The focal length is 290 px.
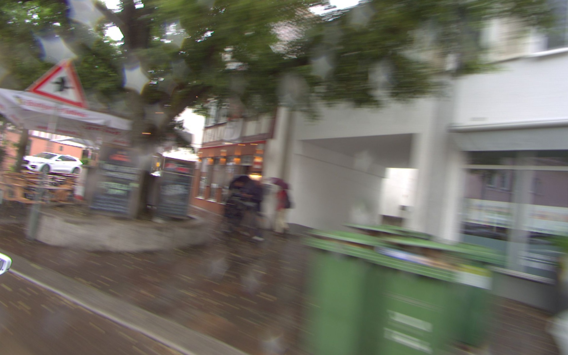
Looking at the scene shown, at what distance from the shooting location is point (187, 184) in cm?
665

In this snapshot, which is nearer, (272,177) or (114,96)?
(114,96)

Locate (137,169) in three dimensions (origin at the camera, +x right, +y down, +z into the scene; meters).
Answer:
(-2.83, -0.29, 5.57)

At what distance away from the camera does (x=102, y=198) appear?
17.4 ft

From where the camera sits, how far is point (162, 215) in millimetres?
6304

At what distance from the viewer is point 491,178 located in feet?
34.0

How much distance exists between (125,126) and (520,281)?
28.7 ft

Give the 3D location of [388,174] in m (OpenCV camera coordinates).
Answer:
(5.20, -0.55, 14.65)

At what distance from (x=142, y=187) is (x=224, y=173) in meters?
6.27

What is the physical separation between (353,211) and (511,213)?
6340mm

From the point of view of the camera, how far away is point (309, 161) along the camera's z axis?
10165 millimetres

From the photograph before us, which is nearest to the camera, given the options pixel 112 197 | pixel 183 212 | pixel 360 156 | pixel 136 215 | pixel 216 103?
pixel 112 197

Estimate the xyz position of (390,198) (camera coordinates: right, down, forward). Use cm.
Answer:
(533, 63, 1487)

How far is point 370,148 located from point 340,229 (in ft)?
11.5

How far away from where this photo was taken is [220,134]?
13.3 metres

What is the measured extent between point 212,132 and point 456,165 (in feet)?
35.4

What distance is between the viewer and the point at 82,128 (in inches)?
371

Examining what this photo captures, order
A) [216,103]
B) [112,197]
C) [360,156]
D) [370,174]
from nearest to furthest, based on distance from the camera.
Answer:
[112,197] → [216,103] → [360,156] → [370,174]

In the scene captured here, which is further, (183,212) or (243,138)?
(243,138)

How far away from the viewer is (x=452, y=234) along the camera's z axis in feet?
20.3

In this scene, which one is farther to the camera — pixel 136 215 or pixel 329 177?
pixel 329 177

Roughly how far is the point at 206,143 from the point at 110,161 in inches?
364

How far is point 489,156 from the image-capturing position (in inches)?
267
